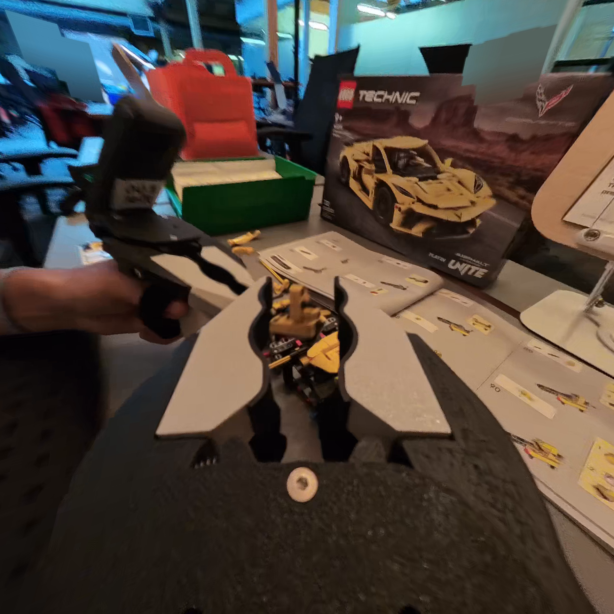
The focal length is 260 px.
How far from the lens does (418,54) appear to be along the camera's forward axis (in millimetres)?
3703

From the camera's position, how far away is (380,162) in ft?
1.542

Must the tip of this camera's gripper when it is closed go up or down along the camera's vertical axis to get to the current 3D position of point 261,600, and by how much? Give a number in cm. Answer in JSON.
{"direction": "down", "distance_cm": 5.8}

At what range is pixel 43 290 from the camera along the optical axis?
220mm

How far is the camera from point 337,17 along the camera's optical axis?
449.3 centimetres

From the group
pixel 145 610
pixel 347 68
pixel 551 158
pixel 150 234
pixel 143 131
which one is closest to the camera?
pixel 145 610

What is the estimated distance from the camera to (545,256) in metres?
1.997

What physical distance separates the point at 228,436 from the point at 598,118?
0.455 m

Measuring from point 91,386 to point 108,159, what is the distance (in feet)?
0.654

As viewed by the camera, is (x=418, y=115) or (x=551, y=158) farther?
(x=418, y=115)

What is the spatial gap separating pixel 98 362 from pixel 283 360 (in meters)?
0.200

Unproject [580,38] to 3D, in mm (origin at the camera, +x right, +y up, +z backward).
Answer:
(3378, 3319, -3181)

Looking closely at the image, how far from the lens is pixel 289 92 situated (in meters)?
3.384

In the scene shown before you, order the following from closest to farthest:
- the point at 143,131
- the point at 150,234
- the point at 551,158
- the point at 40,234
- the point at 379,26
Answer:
the point at 143,131, the point at 150,234, the point at 551,158, the point at 40,234, the point at 379,26

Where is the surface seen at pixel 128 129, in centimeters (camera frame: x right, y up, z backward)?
(-11.6, 11.5, -16.7)

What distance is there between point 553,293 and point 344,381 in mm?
519

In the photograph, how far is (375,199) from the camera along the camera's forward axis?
50.2 cm

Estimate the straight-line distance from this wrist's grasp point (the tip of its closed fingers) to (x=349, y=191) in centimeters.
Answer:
45.8

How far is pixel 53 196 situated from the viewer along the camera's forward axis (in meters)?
1.206

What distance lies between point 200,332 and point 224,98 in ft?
3.515

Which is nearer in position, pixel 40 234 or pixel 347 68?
pixel 40 234

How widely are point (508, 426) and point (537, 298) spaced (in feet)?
0.910

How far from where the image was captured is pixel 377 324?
0.098 meters

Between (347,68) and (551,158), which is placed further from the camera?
(347,68)

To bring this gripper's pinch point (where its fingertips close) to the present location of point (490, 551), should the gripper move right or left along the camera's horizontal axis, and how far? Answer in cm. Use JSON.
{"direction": "right", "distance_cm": 3.0}

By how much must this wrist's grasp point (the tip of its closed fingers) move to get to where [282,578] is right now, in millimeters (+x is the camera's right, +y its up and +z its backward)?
(-3, -56, 113)

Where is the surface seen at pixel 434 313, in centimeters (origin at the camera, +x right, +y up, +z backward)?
(17.7, -0.9, -35.8)
